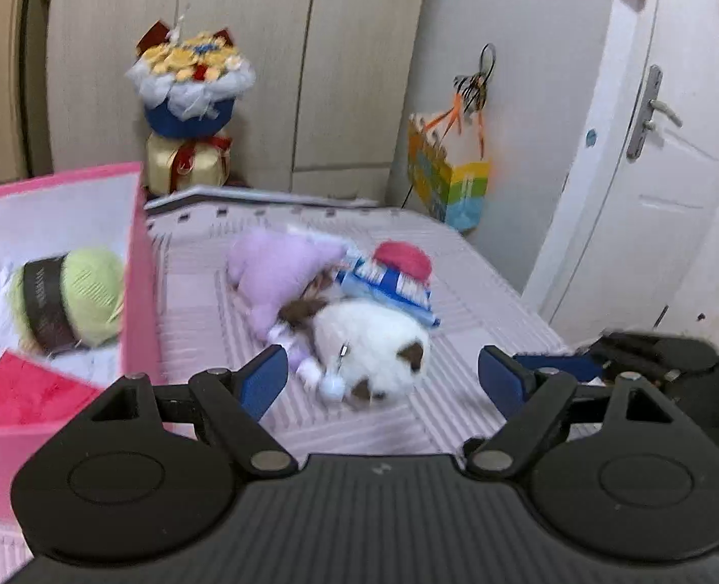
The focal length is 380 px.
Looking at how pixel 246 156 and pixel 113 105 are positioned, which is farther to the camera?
pixel 246 156

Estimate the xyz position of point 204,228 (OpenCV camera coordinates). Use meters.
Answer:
(-0.199, -0.078, 0.452)

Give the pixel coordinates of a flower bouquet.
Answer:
[193, 103]

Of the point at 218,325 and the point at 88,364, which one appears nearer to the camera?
the point at 88,364

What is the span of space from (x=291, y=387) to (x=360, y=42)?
99.1 cm

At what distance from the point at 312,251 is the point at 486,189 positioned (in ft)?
2.087

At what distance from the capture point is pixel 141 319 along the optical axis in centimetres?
22.2

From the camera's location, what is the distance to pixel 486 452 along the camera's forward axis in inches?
2.42

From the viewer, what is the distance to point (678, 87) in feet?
1.776

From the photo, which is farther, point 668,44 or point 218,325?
point 668,44

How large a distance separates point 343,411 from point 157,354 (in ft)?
0.496

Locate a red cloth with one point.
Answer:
(26, 391)

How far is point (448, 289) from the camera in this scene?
1.409 feet

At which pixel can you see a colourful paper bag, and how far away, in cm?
[451, 184], 77.0 cm

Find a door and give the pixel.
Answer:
(669, 153)

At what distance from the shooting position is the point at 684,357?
15.6 cm

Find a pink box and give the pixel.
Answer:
(140, 275)

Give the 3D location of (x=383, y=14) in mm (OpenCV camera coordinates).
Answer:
(59, -789, 868)

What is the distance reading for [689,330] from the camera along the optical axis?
110.3cm

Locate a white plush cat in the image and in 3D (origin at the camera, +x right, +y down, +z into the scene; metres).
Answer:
(370, 346), at (0.007, 0.036, 0.252)

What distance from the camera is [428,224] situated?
56.6cm

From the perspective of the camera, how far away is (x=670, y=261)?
955 millimetres

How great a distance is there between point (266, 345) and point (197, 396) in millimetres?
231
